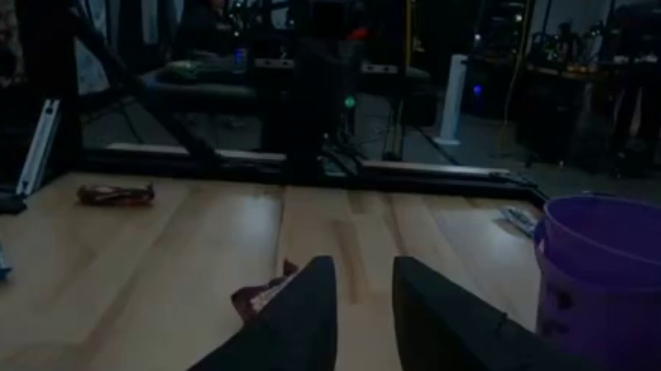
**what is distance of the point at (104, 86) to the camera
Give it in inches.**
30.1 in

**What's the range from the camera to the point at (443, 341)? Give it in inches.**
3.1 in

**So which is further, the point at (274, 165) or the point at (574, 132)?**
the point at (574, 132)

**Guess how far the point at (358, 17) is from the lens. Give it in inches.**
24.2 in

